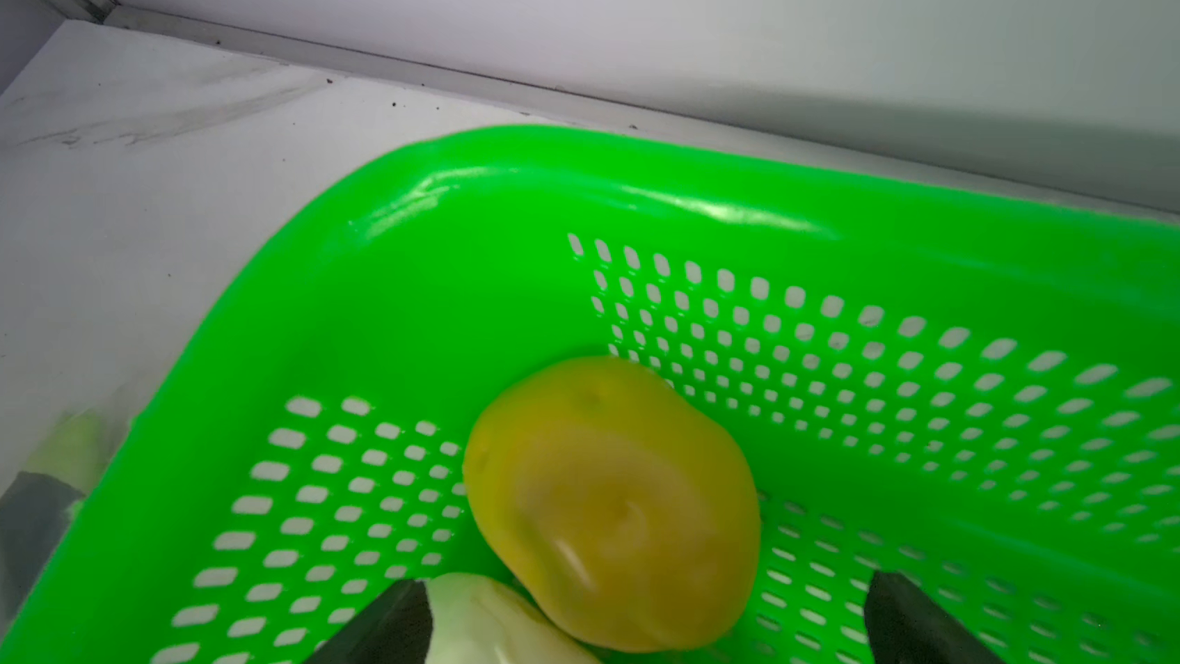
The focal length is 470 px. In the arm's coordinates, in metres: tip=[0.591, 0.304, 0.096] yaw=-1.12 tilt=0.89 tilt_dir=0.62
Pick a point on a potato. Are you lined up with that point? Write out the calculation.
Potato: pixel (610, 500)
Where the gripper would land if lowered straight down: (652, 592)
Gap right in the image ≈ -0.010 m
Gap up in the image ≈ 0.019 m
Image right, in the arm's axes = (cos(yaw), sin(yaw)) = (cos(-1.12), sin(-1.12)) = (0.436, -0.900)
Image up, in the arm's axes = (-sin(yaw), cos(yaw)) = (0.900, 0.436)
Move = gap right × image right + gap up × image up = -0.010 × (0.436, -0.900) + 0.019 × (0.900, 0.436) = (0.013, 0.017) m
Target = tip + move = (0.591, 0.304) + (0.013, 0.017) = (0.604, 0.321) m
Length of the move = √(0.013² + 0.017²) = 0.021 m
Lined up (within 0.02 m)? 0.021 ≥ 0.02, so no
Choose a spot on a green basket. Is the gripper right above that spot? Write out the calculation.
Green basket: pixel (922, 218)
Where the gripper would land if lowered straight down: (652, 592)
Gap right in the image ≈ 0.056 m
Gap up in the image ≈ 0.056 m
Image right, in the arm's axes = (cos(yaw), sin(yaw)) = (cos(-1.12), sin(-1.12)) = (0.436, -0.900)
Image up, in the arm's axes = (-sin(yaw), cos(yaw)) = (0.900, 0.436)
Move = gap right × image right + gap up × image up = 0.056 × (0.436, -0.900) + 0.056 × (0.900, 0.436) = (0.075, -0.026) m
Target = tip + move = (0.591, 0.304) + (0.075, -0.026) = (0.666, 0.278) m
Length of the move = √(0.075² + (-0.026)²) = 0.079 m
Lined up (within 0.02 m)? 0.079 ≥ 0.02, so no
